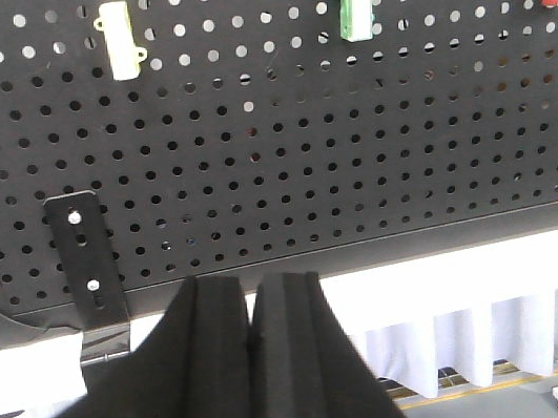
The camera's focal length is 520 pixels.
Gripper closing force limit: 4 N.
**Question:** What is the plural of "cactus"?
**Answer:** Cacti or cactuses.

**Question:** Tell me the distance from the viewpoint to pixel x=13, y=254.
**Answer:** About 30.3 centimeters.

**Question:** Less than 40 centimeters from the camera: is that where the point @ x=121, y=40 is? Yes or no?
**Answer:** Yes.

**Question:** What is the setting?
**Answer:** A dark perforated panel above a white surface.

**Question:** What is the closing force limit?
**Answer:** The gripper closing force limit is 4 N.

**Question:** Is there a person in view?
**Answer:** No, nobody is visible.

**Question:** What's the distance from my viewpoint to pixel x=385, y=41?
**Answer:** About 30.0 centimeters.

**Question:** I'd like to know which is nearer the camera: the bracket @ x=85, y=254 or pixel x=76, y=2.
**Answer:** Pixel x=76, y=2.

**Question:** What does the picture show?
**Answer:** A dark gripper points toward a black panel full of holes, with small pale yellow and green pieces near its top and a white surface below.

